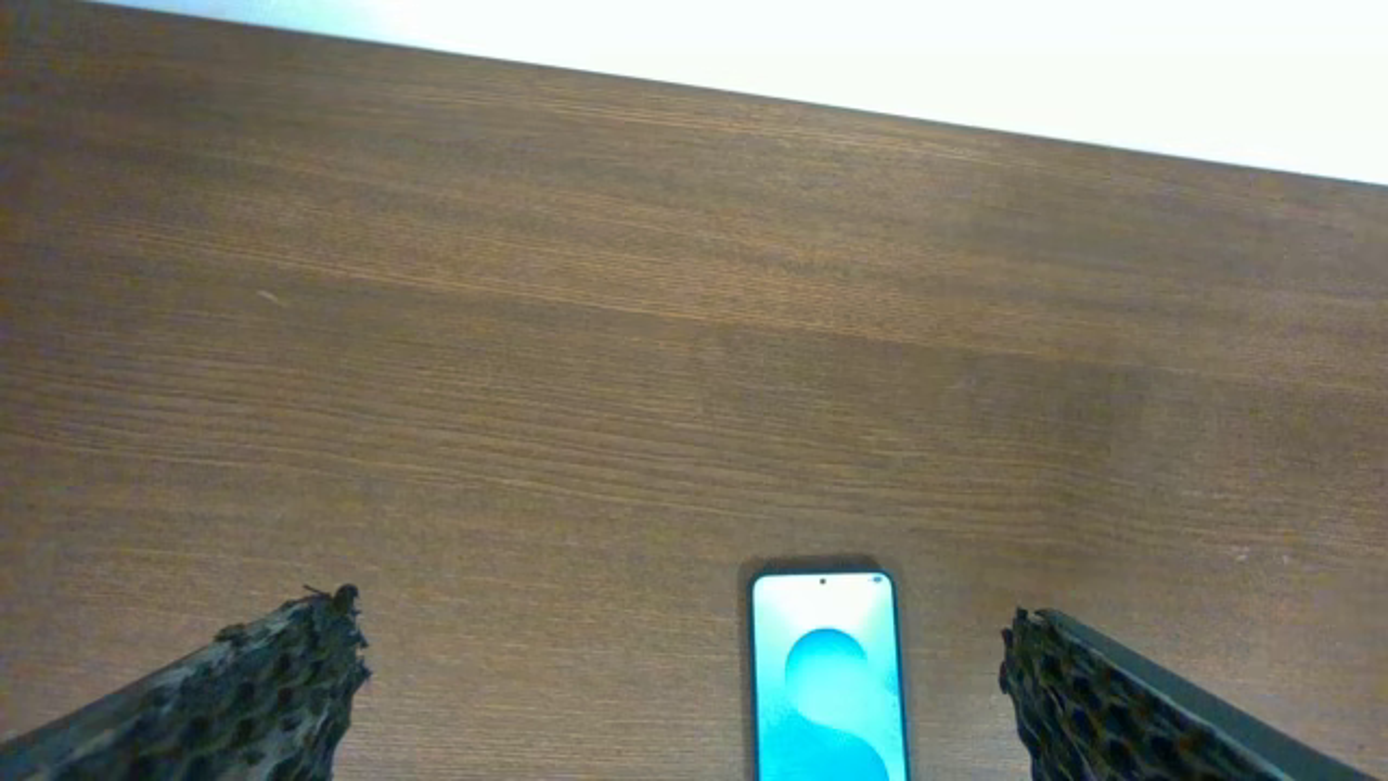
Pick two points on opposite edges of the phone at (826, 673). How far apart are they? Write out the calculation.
True size: about 7.6 cm
Edges: (750, 676), (900, 671)
Size in the image = sqrt((900 - 750)^2 + (676 - 671)^2) = 150 px
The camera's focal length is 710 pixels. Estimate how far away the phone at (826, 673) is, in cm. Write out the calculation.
Distance = focal length * true size / size in the image = 710 * 7.6 / 150 = 36.0 cm
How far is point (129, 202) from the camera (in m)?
0.375
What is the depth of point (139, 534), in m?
0.337
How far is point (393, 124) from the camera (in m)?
0.402
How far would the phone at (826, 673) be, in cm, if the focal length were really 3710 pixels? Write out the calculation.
Distance = focal length * true size / size in the image = 3710 * 7.6 / 150 = 188.0 cm
